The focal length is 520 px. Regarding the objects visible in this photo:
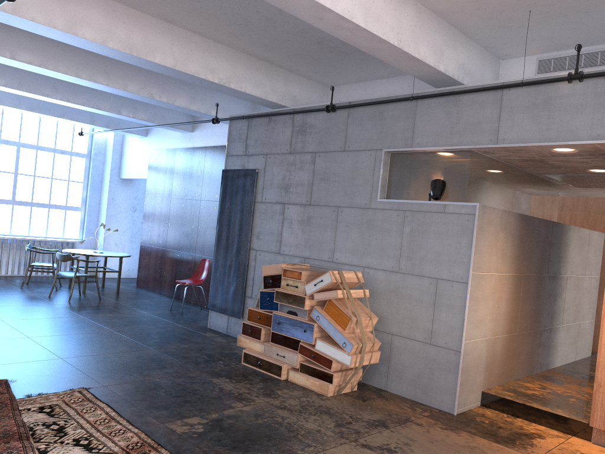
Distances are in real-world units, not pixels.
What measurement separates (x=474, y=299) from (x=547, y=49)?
291 centimetres

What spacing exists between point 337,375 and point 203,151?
649cm

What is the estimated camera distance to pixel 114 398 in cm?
475

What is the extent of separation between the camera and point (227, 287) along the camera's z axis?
7.92 metres

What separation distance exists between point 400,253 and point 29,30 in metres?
4.59

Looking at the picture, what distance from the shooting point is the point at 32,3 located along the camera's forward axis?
5158mm

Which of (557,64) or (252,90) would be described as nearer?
(557,64)

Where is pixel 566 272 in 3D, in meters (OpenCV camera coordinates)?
(3.35, 0.47, 7.25)

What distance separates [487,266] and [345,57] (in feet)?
10.7

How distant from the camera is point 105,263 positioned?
37.1ft

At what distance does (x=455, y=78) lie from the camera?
560 centimetres

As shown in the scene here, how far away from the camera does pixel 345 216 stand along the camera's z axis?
21.1 ft

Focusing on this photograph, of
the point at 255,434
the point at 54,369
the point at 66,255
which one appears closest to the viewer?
the point at 255,434

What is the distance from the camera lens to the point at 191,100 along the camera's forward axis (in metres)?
8.56

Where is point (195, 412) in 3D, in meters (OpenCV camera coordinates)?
(-1.13, 1.53, 4.61)

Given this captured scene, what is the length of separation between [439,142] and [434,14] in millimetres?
1267

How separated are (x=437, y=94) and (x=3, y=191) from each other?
1042 cm

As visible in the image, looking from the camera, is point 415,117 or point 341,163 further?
point 341,163

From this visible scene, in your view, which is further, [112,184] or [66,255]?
[112,184]

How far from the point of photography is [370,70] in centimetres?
720

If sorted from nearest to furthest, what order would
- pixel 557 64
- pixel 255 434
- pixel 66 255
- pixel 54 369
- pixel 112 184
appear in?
pixel 255 434 → pixel 54 369 → pixel 557 64 → pixel 66 255 → pixel 112 184

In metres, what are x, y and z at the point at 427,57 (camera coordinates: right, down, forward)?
(1.02, -1.80, 5.19)

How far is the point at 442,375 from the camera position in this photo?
5.39 meters
